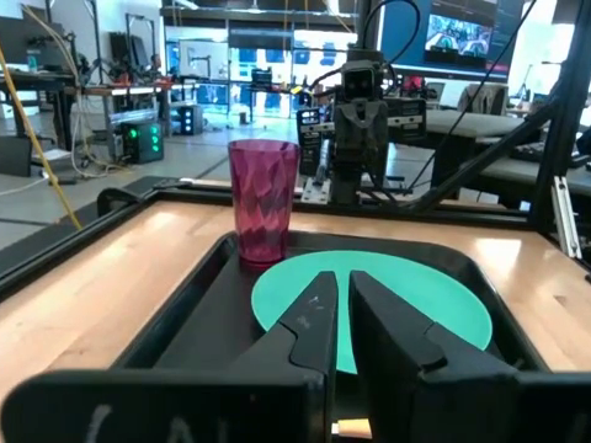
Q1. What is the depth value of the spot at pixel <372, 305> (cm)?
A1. 8.1 centimetres.

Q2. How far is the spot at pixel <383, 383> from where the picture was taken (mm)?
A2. 72 millimetres.

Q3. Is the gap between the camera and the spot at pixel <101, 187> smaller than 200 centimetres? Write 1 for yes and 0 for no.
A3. 0

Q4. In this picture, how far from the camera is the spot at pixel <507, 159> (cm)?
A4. 96.5 centimetres.

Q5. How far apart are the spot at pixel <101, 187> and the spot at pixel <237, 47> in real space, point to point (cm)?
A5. 264.0 centimetres.

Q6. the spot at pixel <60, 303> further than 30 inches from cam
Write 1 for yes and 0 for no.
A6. 0

